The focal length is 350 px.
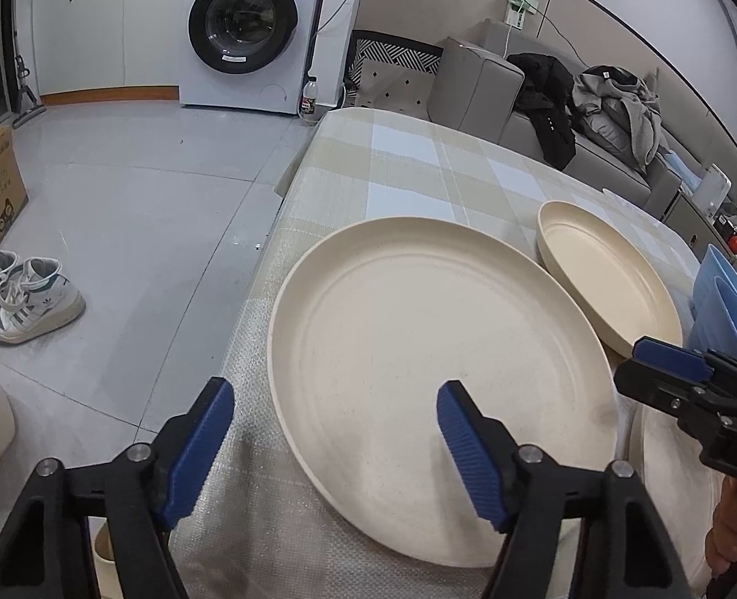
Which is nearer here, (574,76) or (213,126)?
(213,126)

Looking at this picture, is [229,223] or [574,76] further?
[574,76]

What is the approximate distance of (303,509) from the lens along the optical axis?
13.8 cm

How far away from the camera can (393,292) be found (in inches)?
9.30

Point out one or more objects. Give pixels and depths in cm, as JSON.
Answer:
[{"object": "large cream plate", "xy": [433, 355], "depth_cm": 21.2}, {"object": "checked beige cloth", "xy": [428, 163], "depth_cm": 40.5}, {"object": "washing machine", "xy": [247, 23], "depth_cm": 139.3}, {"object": "sofa", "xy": [479, 87], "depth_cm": 142.2}]

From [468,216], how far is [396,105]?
2454 mm

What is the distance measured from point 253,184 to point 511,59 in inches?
61.89

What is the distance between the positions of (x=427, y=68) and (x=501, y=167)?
2.336 metres

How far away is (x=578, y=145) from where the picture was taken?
1.554 meters

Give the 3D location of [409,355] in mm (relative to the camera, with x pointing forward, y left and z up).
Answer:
(207, -25, -34)

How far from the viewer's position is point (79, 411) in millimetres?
572

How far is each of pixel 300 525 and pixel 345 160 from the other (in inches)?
13.50

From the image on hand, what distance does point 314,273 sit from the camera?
20.6 cm

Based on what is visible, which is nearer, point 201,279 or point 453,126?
point 201,279

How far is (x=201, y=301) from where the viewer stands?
2.873ft

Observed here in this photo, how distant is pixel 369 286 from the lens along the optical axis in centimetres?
23.4

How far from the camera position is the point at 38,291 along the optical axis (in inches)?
21.46

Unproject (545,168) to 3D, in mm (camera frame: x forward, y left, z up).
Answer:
(551, -336, 240)
